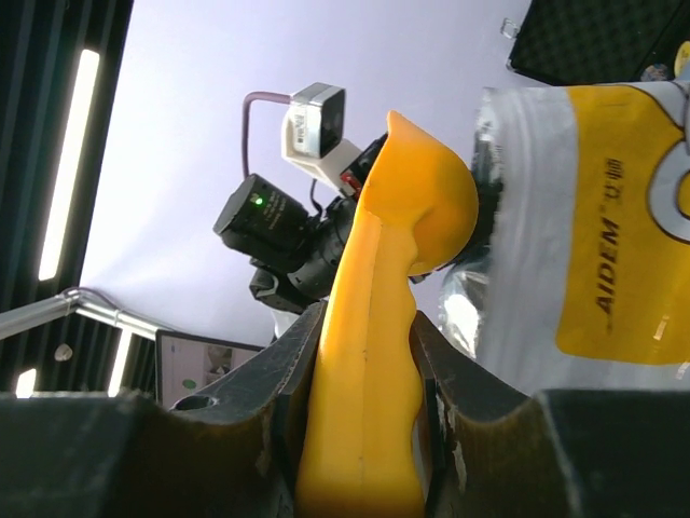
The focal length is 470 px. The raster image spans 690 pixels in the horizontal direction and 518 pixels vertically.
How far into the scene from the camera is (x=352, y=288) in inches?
4.82

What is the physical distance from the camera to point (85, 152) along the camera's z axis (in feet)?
7.346

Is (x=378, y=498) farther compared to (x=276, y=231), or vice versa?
(x=276, y=231)

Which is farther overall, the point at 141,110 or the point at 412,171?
the point at 141,110

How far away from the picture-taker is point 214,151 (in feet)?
2.890

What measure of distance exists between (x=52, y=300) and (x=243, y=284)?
34.6 centimetres

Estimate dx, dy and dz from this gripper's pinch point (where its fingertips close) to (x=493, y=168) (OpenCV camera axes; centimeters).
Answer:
(4.9, -5.1, 2.1)

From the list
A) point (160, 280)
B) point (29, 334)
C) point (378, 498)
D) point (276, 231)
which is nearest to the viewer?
point (378, 498)

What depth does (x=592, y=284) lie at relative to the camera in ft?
0.551

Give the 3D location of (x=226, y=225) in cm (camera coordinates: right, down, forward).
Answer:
(-8.8, -2.6, 35.7)

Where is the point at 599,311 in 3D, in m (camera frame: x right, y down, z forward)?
(0.096, 0.020, 0.169)

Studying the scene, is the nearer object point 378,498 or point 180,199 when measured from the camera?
point 378,498

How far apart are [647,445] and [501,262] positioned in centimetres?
14.3

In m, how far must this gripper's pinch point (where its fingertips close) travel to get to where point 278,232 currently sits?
0.232

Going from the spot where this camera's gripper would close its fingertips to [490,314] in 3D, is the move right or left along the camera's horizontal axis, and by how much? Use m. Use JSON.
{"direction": "right", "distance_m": 0.048}

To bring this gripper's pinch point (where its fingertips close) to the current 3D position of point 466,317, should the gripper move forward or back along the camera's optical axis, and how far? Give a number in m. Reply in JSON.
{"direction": "forward", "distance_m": 0.034}

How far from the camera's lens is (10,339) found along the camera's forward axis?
2325mm

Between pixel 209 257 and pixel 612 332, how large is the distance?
0.833 meters

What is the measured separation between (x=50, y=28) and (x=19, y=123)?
39.8cm

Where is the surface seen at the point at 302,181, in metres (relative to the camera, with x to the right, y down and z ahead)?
(-0.077, -0.142, 0.866)

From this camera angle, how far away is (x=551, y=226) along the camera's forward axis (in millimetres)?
167

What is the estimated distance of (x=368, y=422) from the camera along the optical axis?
90 mm

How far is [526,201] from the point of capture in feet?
0.540

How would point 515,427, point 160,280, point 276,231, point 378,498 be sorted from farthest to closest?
point 160,280
point 276,231
point 378,498
point 515,427

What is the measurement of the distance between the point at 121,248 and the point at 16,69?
4.552 feet

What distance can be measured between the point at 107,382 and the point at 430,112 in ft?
9.919

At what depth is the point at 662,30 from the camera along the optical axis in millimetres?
665
